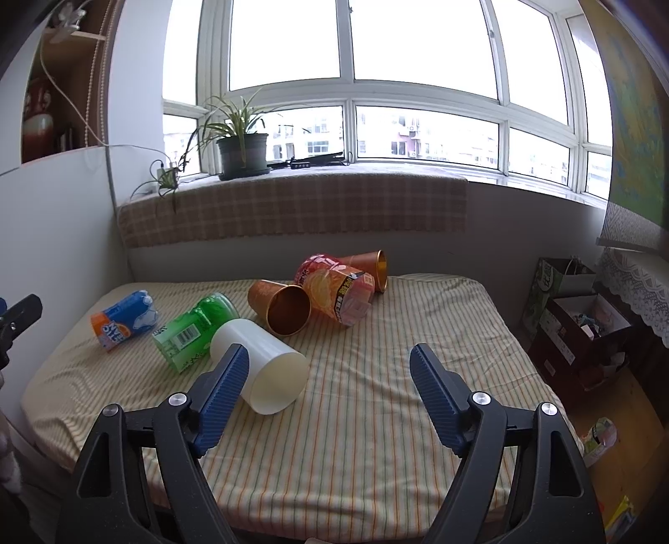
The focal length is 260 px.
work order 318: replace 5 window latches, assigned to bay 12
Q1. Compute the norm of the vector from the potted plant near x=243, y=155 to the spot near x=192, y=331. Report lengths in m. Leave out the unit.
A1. 0.472

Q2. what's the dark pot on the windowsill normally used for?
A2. it's used for growing a plant in.

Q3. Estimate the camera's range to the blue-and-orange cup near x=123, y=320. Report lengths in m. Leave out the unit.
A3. 0.304

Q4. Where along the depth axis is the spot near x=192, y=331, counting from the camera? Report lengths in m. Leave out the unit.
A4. 0.281

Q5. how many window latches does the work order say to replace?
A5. 5 window latches

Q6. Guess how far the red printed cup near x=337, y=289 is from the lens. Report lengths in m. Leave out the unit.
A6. 0.330

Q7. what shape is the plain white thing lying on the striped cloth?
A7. it's a hollow cylinder, open at the end facing the camera.

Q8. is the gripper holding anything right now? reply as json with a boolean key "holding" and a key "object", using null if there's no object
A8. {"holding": false, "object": null}

